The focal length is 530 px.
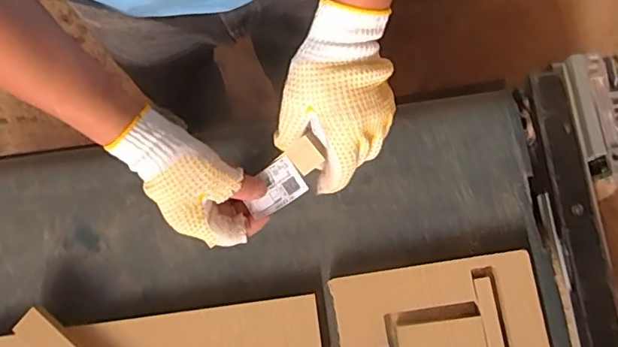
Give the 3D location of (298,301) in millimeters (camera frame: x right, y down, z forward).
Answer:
(-12, 138, 565)

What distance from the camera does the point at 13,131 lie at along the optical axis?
1.37 metres

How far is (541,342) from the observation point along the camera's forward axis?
0.54 m

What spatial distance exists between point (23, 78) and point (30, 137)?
108.1 cm

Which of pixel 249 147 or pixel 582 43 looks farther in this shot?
pixel 582 43

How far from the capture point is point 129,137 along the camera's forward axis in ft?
1.48

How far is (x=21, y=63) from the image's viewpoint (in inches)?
16.24

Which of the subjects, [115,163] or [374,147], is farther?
[115,163]

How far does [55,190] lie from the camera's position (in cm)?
60.3

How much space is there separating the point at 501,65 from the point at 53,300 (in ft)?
3.82

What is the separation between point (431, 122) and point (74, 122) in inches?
14.83

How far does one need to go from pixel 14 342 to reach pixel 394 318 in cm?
39.4

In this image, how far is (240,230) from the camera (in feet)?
1.60

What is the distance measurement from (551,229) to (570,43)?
3.138 feet

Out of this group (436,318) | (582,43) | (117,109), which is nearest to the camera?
(117,109)

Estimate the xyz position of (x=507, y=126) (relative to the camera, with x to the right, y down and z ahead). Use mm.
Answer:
(229, -54, 604)

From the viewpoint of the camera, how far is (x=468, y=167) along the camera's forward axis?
1.955 ft

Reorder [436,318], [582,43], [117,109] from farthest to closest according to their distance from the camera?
1. [582,43]
2. [436,318]
3. [117,109]

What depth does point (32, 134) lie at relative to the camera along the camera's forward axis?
1.37m

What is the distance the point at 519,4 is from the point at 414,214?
3.416ft

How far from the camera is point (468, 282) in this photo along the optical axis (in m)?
0.56

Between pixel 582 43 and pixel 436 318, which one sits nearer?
pixel 436 318

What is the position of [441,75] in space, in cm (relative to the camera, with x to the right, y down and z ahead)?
(33.3, -24.6, 132.0)
